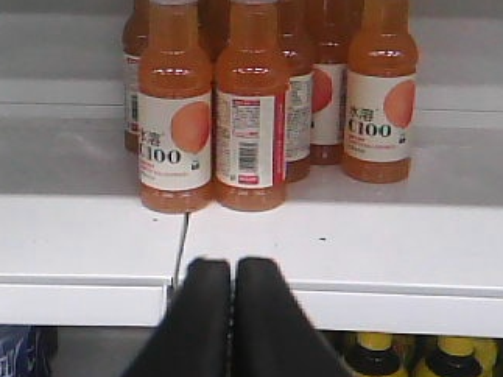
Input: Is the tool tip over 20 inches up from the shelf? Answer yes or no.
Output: no
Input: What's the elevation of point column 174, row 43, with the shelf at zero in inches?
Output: 5.7 inches
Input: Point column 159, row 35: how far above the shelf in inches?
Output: 5.9 inches
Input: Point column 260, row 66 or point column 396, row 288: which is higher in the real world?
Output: point column 260, row 66
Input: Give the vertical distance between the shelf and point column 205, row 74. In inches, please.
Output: 4.7 inches
